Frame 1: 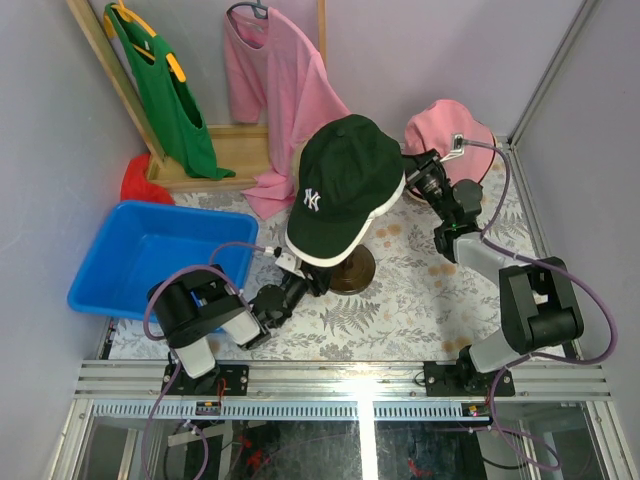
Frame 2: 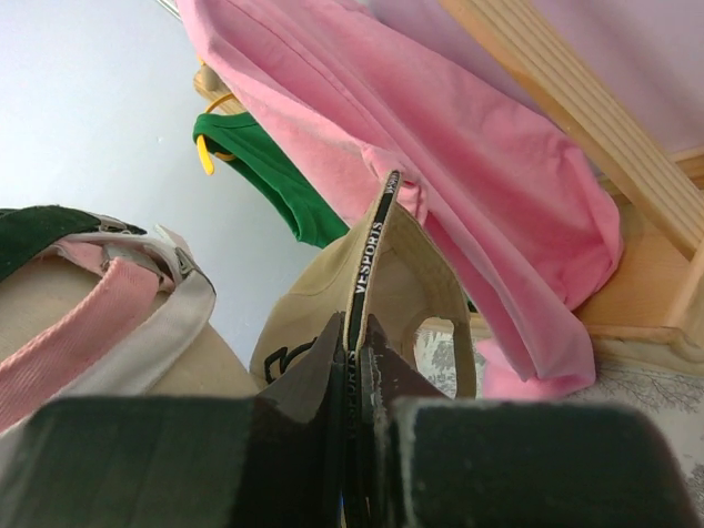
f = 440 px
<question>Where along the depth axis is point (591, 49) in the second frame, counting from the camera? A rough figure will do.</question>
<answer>About 416 millimeters</answer>
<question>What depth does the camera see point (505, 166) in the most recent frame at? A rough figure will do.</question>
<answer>About 480 millimeters</answer>
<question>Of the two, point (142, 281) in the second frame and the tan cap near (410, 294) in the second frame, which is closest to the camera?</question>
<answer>Point (142, 281) in the second frame</answer>
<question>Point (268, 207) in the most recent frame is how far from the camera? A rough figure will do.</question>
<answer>About 831 millimeters</answer>
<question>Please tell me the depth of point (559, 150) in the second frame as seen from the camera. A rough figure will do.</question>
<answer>About 495 millimeters</answer>
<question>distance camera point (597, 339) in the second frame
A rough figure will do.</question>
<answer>About 393 millimeters</answer>
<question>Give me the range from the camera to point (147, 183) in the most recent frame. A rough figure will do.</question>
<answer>About 769 millimeters</answer>
